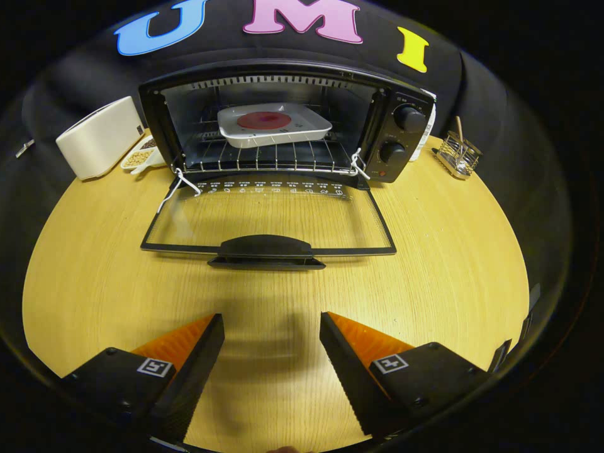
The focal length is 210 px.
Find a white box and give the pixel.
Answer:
[100, 137]

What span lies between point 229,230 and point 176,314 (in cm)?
13.4

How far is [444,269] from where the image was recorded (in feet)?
0.796

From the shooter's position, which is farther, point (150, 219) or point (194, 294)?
point (150, 219)

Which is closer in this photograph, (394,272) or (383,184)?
(394,272)

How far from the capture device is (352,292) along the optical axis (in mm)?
214

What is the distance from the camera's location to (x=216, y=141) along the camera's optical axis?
0.991ft

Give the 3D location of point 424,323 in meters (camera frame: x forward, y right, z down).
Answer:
(0.195, 0.157, 0.131)

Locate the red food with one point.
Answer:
[265,119]

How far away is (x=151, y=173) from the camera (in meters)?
0.302

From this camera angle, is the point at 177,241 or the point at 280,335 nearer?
the point at 280,335

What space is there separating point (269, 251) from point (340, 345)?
115 mm

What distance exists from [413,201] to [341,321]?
0.280 meters

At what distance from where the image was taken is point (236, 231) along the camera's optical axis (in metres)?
0.245

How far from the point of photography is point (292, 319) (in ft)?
0.625

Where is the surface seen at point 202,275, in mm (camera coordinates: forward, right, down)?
(207, -111, 64)

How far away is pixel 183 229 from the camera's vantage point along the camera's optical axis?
23.7 centimetres

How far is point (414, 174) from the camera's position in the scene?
37.1 centimetres

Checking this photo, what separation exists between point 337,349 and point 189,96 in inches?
14.39
